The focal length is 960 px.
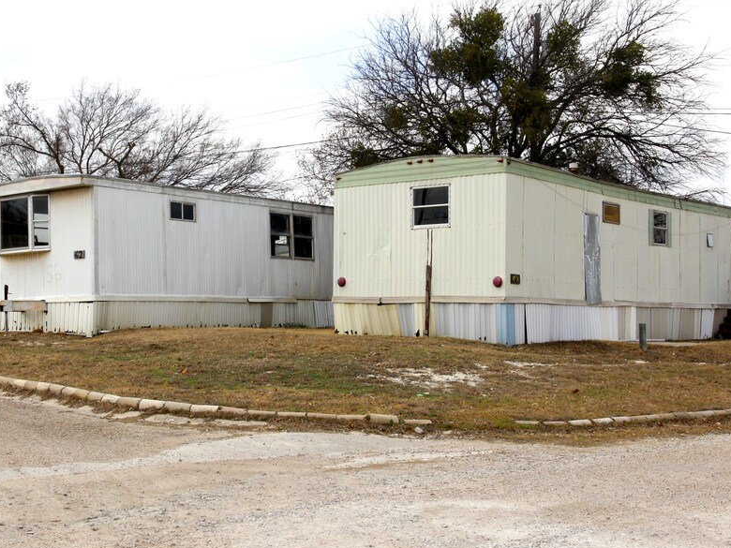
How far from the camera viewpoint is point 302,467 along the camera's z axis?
7.73 m

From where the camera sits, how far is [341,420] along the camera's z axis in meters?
9.83

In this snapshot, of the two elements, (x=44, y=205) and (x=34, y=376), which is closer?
(x=34, y=376)

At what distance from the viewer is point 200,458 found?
8009 millimetres

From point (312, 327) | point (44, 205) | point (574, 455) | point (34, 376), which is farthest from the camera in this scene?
point (312, 327)

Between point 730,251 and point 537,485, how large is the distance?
1799cm

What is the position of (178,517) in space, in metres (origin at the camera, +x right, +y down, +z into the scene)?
(-1.15, 1.50, 5.87)

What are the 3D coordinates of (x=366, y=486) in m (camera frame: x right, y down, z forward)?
(0.01, 1.53, 6.94)

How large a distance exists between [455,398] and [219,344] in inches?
194

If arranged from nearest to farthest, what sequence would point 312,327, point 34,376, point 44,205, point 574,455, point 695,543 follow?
point 695,543
point 574,455
point 34,376
point 44,205
point 312,327

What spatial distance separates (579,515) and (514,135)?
24871mm

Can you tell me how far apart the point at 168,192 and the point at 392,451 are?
39.4 ft

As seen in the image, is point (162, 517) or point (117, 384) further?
point (117, 384)

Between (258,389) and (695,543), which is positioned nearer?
(695,543)

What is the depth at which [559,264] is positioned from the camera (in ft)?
57.8

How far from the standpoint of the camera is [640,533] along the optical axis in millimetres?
5597

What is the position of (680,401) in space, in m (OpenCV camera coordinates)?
(3.78, 1.53, 11.84)

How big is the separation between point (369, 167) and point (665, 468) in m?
10.8

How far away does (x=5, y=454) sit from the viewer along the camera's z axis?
25.6ft

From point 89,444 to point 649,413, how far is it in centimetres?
615

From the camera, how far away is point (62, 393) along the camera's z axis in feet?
36.6

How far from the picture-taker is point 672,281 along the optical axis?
827 inches

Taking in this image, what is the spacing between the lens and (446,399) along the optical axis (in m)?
11.0
